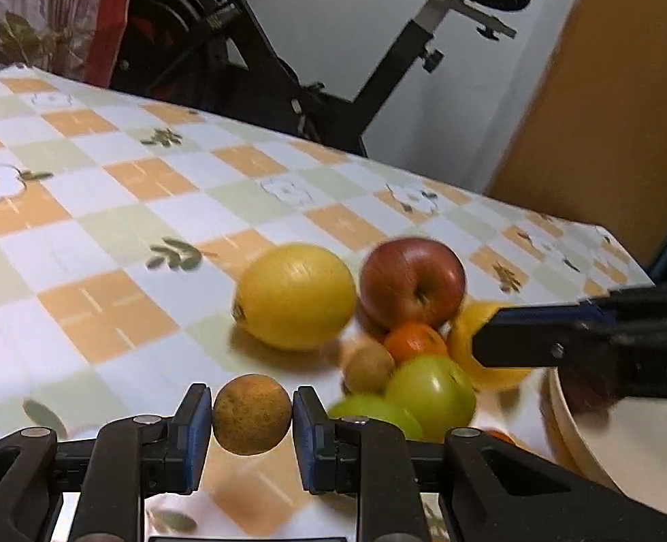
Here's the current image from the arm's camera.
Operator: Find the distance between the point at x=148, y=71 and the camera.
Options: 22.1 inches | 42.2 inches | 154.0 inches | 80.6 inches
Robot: 42.2 inches
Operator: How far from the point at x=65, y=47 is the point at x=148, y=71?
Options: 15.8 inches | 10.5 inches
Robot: 10.5 inches
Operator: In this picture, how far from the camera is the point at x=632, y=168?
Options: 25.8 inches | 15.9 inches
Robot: 25.8 inches
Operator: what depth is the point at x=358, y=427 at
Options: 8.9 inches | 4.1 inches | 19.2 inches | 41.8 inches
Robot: 4.1 inches
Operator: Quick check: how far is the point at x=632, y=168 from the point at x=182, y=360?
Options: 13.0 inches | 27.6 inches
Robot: 27.6 inches
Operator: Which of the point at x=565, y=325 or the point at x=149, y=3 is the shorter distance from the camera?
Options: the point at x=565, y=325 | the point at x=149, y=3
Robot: the point at x=565, y=325
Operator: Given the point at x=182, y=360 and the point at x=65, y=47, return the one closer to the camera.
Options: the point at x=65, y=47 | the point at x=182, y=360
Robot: the point at x=182, y=360
